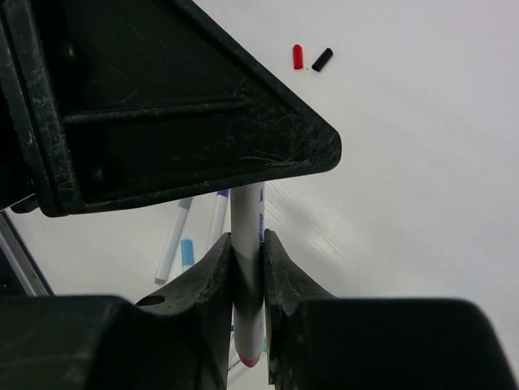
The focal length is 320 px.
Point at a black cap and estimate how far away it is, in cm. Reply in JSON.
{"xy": [322, 58], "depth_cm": 39.6}
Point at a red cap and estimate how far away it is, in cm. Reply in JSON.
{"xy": [298, 56], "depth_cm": 40.8}
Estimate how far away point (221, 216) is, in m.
0.371
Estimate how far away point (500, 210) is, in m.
0.310
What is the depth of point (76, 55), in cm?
7.5
